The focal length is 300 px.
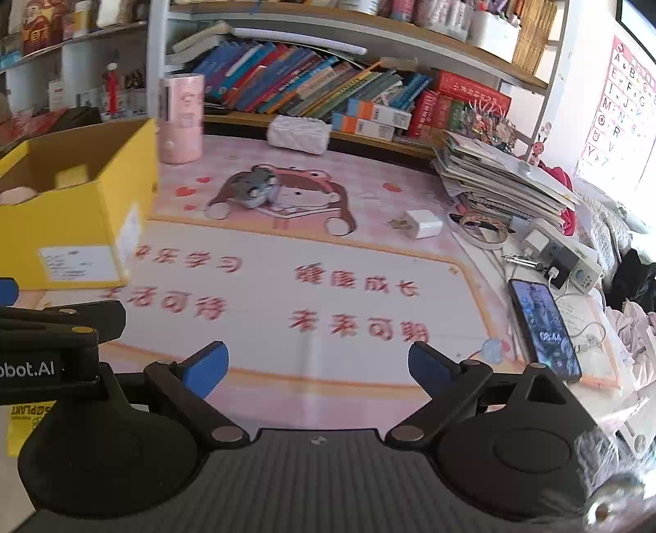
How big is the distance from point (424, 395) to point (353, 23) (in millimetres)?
778

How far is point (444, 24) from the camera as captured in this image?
44.9cm

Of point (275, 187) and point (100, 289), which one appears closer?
point (100, 289)

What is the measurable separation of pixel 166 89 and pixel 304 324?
1.497 ft

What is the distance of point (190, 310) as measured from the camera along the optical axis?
0.889ft

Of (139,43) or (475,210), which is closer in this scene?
(475,210)

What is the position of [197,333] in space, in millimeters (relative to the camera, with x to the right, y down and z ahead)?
(-106, 55, 255)

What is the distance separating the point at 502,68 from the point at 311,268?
0.691 meters

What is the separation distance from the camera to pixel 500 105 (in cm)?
62.4

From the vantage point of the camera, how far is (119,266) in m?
0.259

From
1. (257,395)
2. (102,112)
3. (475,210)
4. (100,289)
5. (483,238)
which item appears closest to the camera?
(257,395)

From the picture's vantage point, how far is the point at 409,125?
2.282 feet

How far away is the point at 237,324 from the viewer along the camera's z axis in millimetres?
270

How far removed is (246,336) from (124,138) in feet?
1.125

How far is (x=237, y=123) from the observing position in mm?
666

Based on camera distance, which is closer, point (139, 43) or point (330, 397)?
point (330, 397)

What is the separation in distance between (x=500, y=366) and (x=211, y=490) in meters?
0.325

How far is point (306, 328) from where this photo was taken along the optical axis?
281mm

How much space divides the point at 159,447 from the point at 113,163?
28.6cm

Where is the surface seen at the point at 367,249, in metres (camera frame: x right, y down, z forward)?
(0.066, -0.028, 0.389)

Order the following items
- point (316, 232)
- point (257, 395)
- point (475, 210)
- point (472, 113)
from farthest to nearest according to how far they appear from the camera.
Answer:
1. point (472, 113)
2. point (475, 210)
3. point (316, 232)
4. point (257, 395)

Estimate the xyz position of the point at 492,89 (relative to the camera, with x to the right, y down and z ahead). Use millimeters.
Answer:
(471, -487, 611)

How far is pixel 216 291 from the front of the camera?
0.296m
